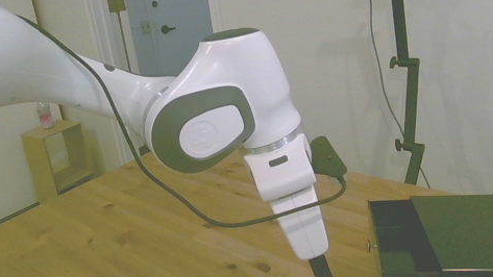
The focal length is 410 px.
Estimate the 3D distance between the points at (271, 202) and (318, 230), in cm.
5.7
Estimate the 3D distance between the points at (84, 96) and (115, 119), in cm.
5.0
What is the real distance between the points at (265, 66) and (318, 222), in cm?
17.5
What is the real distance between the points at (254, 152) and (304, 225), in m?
0.096
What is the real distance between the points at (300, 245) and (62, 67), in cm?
32.3
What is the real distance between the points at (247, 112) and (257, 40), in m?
0.081
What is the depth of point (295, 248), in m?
0.438
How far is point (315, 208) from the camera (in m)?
0.432
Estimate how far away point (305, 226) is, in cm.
43.3
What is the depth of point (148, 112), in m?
0.441
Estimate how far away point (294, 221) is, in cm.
43.3
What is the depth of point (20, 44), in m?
0.368
